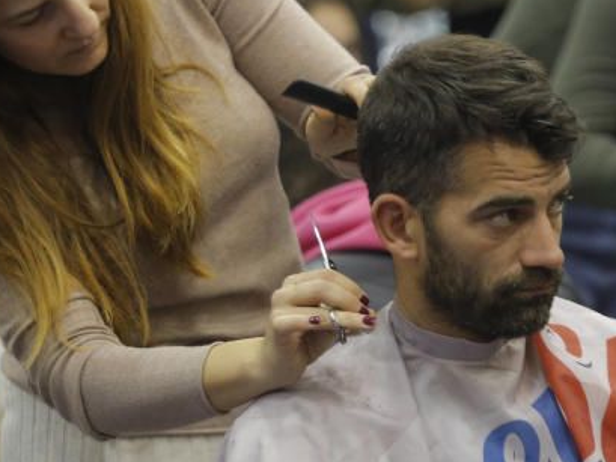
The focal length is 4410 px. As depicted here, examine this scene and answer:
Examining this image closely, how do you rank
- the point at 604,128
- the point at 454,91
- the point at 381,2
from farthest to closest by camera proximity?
the point at 381,2
the point at 604,128
the point at 454,91

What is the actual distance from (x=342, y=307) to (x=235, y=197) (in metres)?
0.66

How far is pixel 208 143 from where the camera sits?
15.6 feet

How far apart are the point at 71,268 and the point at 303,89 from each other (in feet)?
1.00

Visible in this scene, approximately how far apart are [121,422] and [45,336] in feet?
0.39

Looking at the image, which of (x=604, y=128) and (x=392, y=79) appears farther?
(x=604, y=128)

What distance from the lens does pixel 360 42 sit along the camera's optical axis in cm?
869

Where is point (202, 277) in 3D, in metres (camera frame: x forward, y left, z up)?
(4.73, 0.11, -0.05)

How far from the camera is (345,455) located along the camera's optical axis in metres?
4.36

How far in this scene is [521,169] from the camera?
4300mm

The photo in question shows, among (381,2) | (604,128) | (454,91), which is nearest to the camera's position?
(454,91)

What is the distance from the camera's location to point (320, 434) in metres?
4.35

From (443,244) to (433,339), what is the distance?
0.21 metres

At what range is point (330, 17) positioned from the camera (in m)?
7.75

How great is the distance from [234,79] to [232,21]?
0.06 m

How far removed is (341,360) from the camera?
449 centimetres

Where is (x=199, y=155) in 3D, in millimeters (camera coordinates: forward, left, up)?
(4748, 116, 81)

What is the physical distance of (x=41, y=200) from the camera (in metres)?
4.57

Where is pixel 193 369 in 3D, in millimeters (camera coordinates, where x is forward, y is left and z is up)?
(4369, 113, -137)

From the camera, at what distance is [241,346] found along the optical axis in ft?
14.3

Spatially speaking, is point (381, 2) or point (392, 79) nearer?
point (392, 79)

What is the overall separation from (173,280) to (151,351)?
0.30 metres

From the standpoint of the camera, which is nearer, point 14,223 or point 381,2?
point 14,223
